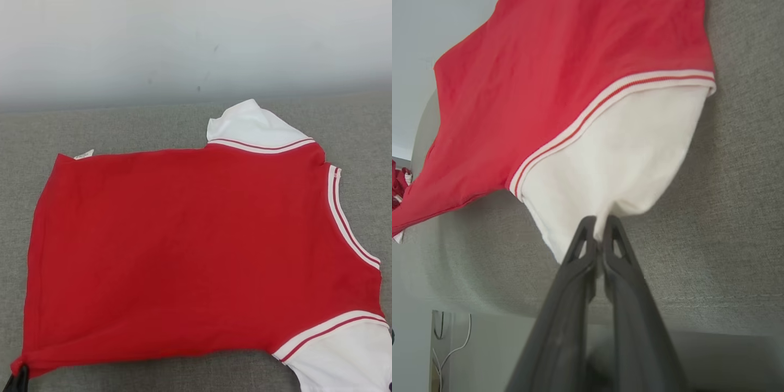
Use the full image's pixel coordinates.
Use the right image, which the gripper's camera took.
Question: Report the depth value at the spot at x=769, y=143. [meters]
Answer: 0.112m from the camera.

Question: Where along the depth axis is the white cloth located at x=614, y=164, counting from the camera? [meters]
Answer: 0.138m from the camera.

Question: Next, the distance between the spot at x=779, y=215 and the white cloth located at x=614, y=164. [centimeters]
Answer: approx 7.8cm

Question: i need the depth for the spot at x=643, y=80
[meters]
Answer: Looks like 0.138m.

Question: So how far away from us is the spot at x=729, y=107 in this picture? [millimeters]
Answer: Roughly 126mm.

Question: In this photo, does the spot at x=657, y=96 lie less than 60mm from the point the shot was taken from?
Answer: Nope

